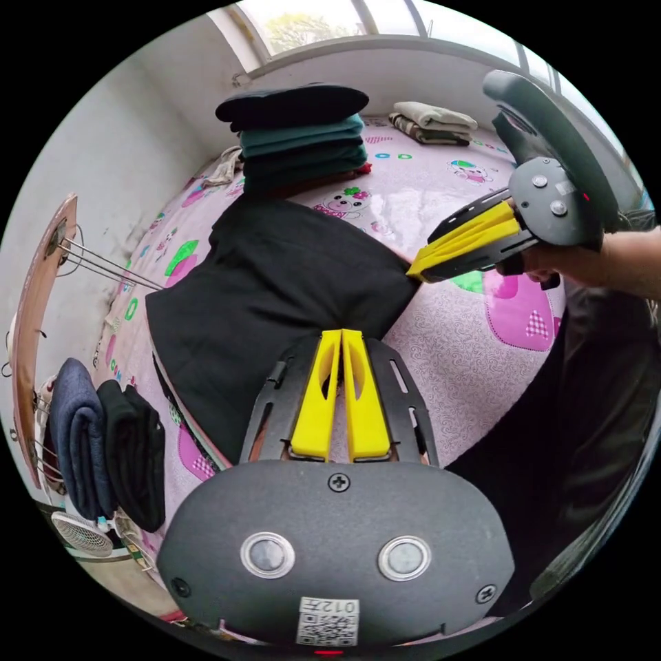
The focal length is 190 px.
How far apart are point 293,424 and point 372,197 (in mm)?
336

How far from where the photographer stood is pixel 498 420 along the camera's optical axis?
0.129 meters

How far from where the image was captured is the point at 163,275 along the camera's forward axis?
0.374m

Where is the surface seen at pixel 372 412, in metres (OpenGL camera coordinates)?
(0.016, -0.031, -0.074)

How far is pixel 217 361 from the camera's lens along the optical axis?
0.157 metres

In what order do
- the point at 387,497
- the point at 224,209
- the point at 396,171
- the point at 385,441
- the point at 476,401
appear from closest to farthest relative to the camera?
1. the point at 387,497
2. the point at 385,441
3. the point at 476,401
4. the point at 396,171
5. the point at 224,209

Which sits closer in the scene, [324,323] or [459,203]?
[324,323]

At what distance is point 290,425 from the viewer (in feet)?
0.222

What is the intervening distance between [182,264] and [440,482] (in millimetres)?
536

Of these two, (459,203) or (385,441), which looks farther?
(459,203)

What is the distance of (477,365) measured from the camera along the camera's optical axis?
0.151m

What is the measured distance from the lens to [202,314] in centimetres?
18.3

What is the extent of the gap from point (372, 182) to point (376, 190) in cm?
3.5

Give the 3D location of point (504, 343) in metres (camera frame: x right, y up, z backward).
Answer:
(0.173, -0.007, -0.149)

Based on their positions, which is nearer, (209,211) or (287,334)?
(287,334)

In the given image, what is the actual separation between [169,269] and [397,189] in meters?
0.543

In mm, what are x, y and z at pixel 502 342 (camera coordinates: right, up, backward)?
(171, -6, -150)

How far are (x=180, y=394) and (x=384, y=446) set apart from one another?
0.192 m

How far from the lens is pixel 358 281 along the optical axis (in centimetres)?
15.9

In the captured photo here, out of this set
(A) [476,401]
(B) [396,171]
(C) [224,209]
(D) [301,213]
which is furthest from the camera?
(C) [224,209]

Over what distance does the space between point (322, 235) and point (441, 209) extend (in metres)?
0.201

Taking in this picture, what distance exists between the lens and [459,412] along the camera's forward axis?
0.143 metres

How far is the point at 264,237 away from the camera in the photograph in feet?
0.643
